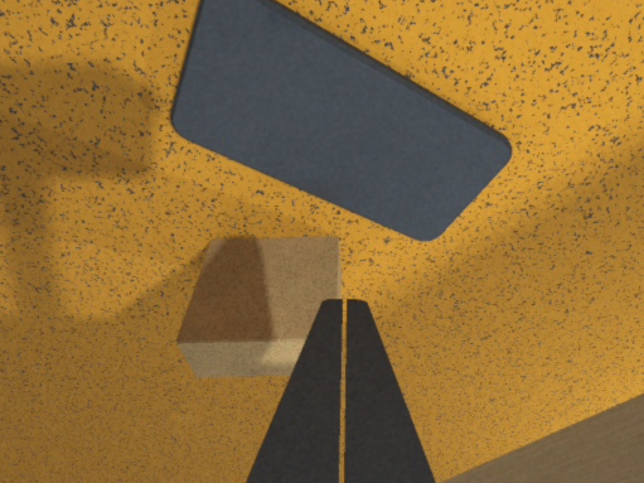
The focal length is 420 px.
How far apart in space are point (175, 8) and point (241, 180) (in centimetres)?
8.4

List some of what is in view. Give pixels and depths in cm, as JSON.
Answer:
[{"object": "box", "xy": [257, 304], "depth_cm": 22.2}, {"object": "phone", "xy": [328, 115], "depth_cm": 19.7}]

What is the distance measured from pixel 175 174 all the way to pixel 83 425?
1.184ft

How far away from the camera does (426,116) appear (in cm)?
19.4

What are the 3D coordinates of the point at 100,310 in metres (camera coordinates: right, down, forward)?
(-0.161, 0.051, 0.318)

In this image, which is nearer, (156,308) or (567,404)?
(156,308)

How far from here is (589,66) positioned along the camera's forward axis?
0.182 meters

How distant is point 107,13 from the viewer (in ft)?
0.598

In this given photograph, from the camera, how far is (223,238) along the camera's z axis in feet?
0.866

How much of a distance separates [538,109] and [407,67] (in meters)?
0.067

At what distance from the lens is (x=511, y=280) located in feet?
0.906

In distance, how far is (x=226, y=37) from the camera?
6.98 inches

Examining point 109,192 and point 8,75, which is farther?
point 109,192

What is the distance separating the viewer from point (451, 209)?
22.9cm

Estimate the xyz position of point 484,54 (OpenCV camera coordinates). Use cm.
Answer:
(7.1, -8.1, 18.2)

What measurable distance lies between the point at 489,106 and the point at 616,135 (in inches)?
2.70

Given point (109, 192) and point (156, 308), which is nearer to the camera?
point (109, 192)

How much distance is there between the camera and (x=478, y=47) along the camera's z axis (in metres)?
0.181
